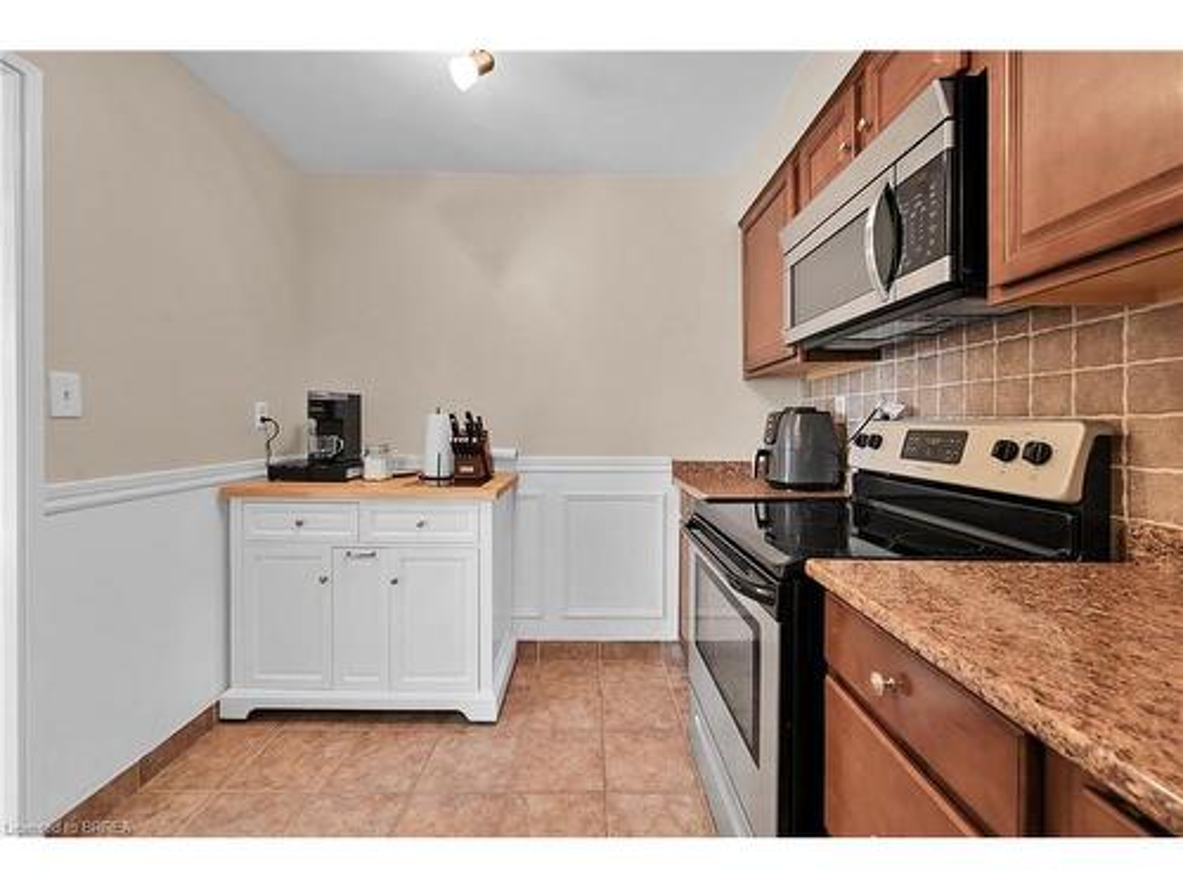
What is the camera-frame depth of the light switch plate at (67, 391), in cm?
156.9
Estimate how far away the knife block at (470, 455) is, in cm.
246.3
